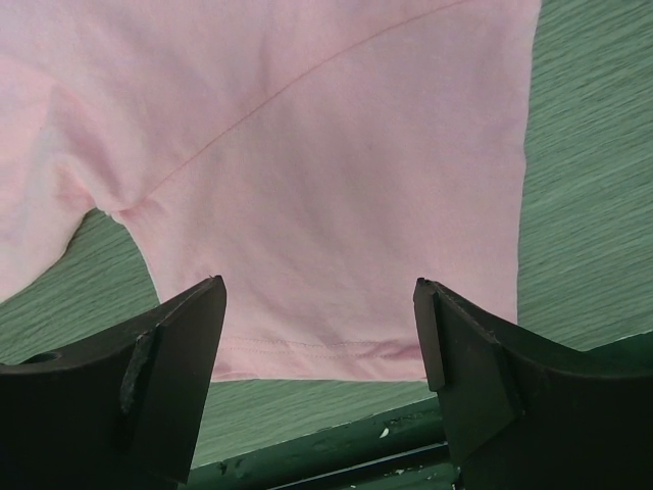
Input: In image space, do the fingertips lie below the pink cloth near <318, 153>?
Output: yes
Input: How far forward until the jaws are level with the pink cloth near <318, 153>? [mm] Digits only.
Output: 69
